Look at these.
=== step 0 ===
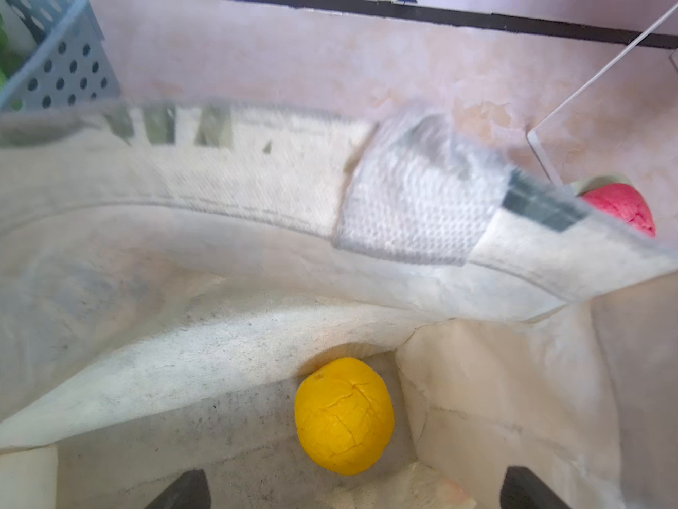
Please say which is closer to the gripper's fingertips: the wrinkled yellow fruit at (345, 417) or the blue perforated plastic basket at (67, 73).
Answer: the wrinkled yellow fruit
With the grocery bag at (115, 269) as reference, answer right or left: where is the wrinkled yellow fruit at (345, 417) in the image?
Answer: right
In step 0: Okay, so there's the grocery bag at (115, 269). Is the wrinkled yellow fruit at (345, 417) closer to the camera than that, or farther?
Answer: farther
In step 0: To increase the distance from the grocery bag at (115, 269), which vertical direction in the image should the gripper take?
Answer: down
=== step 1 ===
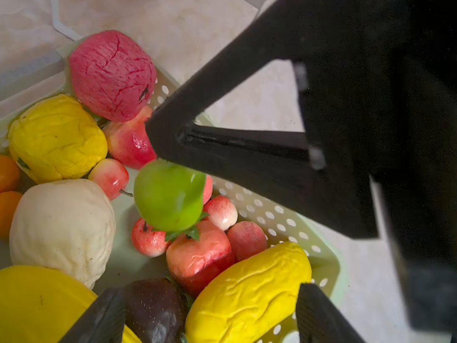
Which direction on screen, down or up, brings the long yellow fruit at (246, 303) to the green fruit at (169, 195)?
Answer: up
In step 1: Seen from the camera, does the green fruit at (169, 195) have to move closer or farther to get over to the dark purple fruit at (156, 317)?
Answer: farther
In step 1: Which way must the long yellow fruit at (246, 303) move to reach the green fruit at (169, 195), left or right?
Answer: left
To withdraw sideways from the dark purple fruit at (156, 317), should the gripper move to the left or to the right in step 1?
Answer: right
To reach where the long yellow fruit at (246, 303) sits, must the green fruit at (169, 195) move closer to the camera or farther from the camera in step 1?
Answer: farther
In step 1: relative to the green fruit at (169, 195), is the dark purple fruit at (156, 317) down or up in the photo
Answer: down
